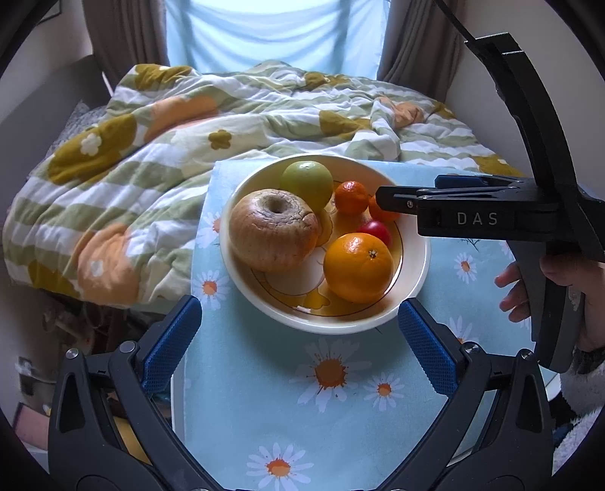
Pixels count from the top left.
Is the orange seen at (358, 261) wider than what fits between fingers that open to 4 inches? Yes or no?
no
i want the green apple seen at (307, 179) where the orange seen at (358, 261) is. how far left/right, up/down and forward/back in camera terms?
right by 1.4 inches; down by 2.8 inches; back by 2.0 inches
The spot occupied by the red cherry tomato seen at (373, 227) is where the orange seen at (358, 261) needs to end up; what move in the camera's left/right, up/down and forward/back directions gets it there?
right by 1.1 inches; up by 1.0 inches; forward by 1.9 inches
